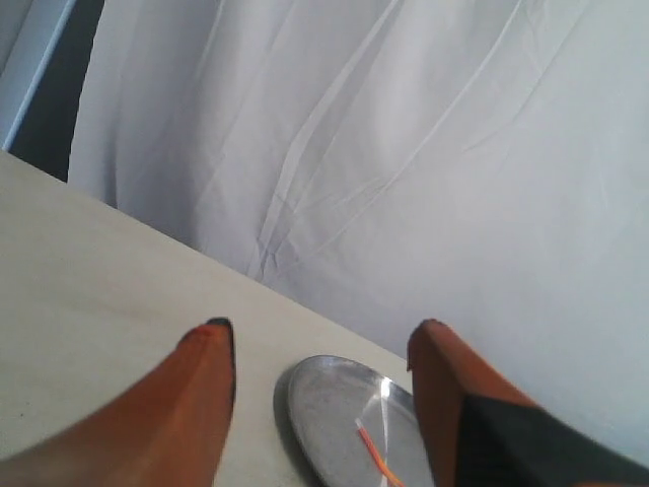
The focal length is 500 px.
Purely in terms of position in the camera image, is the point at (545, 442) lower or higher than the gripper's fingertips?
lower
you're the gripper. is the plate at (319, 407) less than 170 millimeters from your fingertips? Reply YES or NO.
NO
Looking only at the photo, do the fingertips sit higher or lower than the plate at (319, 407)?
higher
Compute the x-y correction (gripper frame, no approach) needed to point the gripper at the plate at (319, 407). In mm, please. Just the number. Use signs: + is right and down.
[-5, +275]
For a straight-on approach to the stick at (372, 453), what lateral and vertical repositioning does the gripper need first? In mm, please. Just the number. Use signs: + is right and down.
[+46, +307]
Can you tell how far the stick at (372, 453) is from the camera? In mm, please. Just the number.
483
